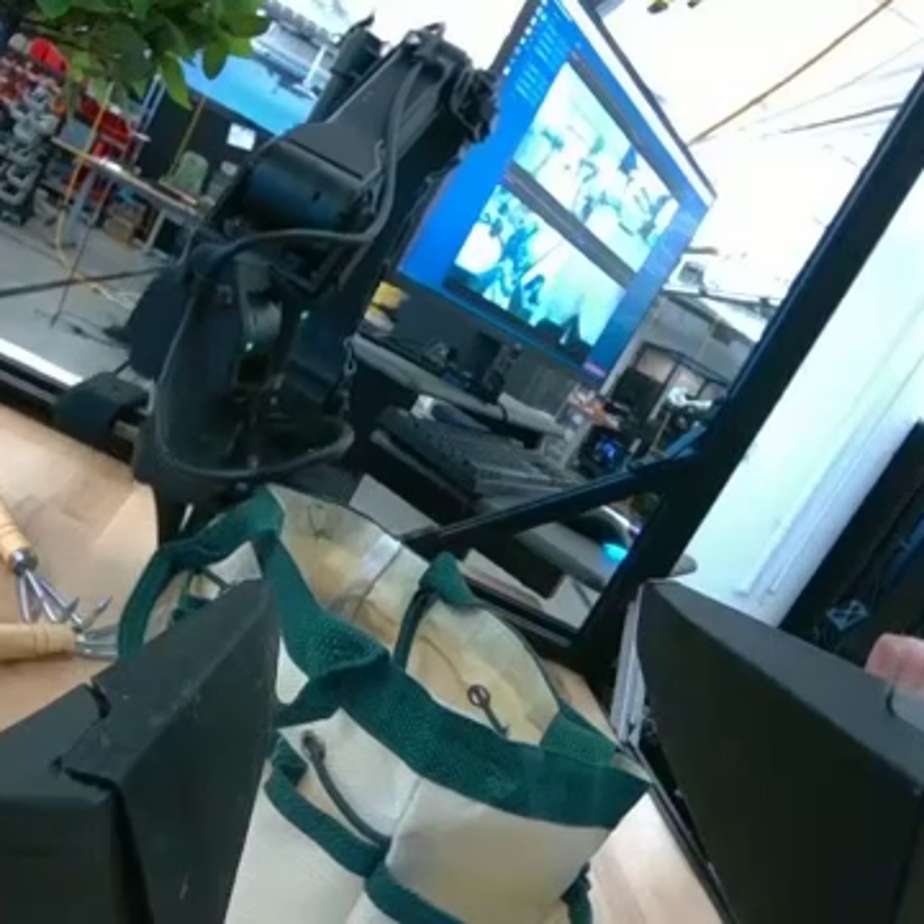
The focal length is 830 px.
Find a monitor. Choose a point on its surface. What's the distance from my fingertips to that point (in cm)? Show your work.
Where the fingertips would meet: pixel (464, 614), depth ≈ 11.0 cm
Monitor: pixel (560, 227), depth ≈ 118.7 cm
Ahead = object depth - fingertip depth = 118.7 - 11.0 = 107.7 cm
Right of the fingertips ≈ 23.8 cm
Down from the fingertips ≈ -36.5 cm
Distance = √(ahead² + right² + down²) = √(107.7² + 23.8² + (-36.5)²) = 116.2 cm
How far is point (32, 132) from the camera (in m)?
4.171
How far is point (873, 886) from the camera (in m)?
0.064
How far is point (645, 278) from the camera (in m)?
1.407
